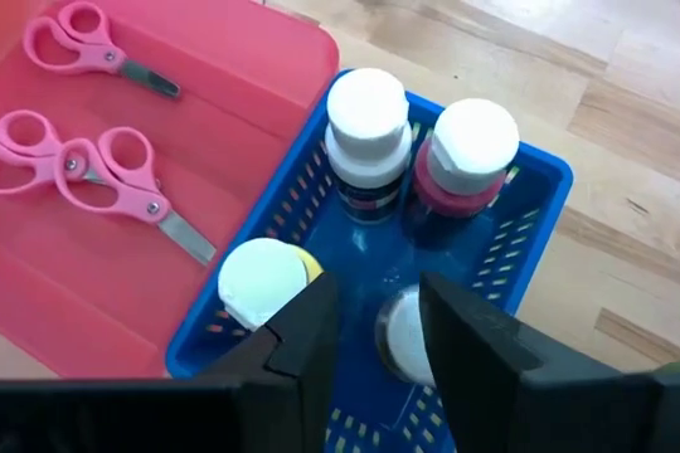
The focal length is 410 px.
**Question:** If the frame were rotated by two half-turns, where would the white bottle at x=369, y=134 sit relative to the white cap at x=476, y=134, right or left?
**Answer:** Left.

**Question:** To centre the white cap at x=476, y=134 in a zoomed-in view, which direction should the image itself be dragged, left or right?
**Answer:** Left.

